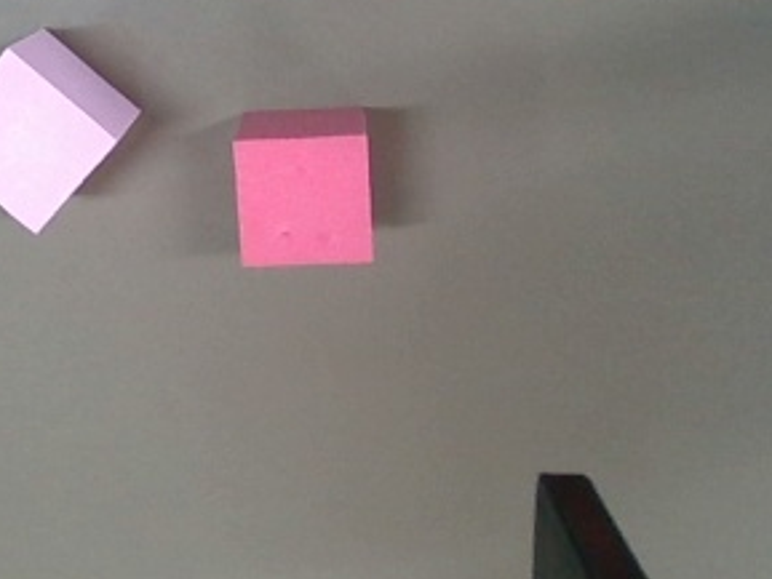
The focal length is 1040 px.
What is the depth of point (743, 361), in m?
0.54
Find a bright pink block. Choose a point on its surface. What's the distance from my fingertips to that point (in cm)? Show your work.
Where the fingertips would meet: pixel (229, 533), depth: about 16.4 cm
Bright pink block: pixel (300, 158), depth: about 45.9 cm
Forward = object depth - fingertip depth = 45.9 - 16.4 = 29.5 cm
Right of the fingertips: about 1.3 cm
Down from the fingertips: about -5.5 cm
Total distance = sqrt(forward^2 + right^2 + down^2) = sqrt(29.5^2 + 1.3^2 + (-5.5)^2) = 30.0 cm
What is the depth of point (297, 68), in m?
0.51
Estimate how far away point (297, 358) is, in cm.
54.8
